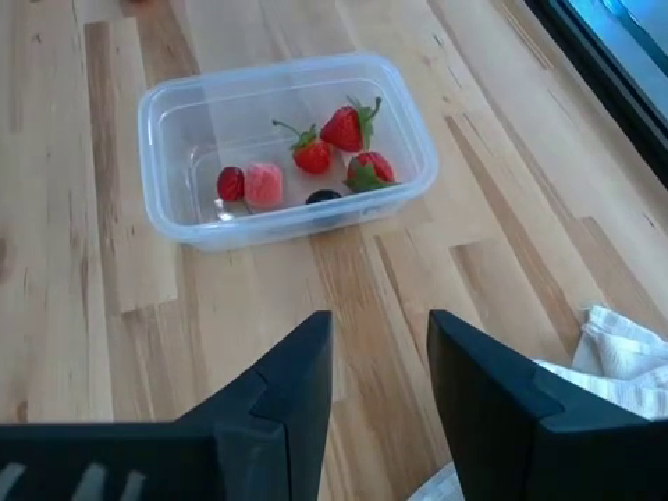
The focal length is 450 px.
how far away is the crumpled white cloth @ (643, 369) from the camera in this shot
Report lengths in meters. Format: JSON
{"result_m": 0.257}
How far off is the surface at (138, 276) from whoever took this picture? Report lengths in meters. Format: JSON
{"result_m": 0.285}
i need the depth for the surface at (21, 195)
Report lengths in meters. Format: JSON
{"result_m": 0.308}
